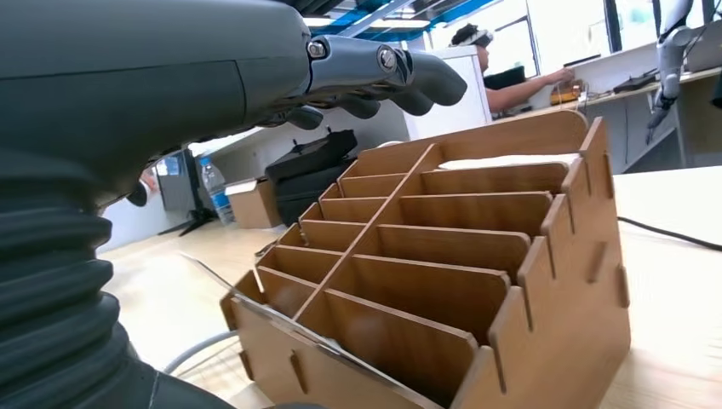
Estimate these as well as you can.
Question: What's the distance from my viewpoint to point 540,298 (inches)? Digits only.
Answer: 5.5

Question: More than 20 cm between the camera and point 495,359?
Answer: No.

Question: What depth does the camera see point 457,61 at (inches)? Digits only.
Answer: 23.8

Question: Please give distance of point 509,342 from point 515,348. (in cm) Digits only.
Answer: 0.5

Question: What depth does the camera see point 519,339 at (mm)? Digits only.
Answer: 130

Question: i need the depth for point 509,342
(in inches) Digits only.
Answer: 4.9

